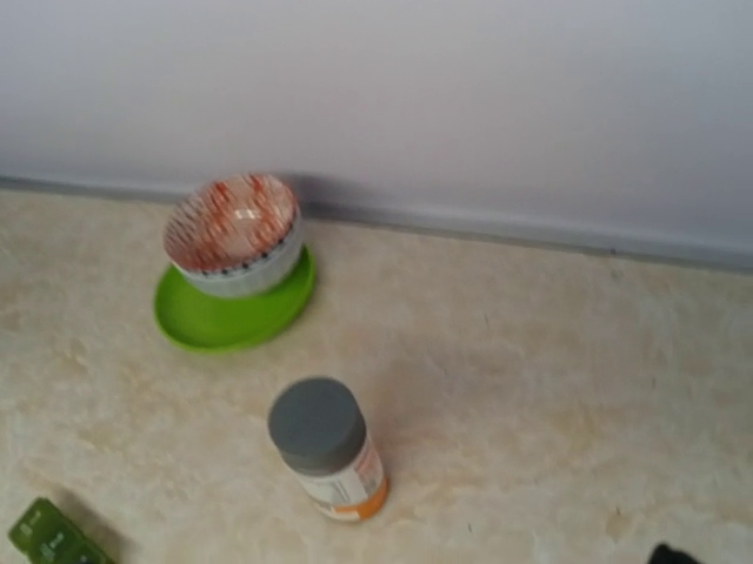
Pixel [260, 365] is 0in above the countertop.
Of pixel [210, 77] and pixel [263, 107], pixel [263, 107] is lower.
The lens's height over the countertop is 15in.
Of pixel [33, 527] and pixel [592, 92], pixel [592, 92] is higher.
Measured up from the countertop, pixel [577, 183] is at 2in.
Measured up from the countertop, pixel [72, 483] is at 0in.
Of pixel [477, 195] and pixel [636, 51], pixel [636, 51] is higher.
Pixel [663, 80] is 6in above the countertop.
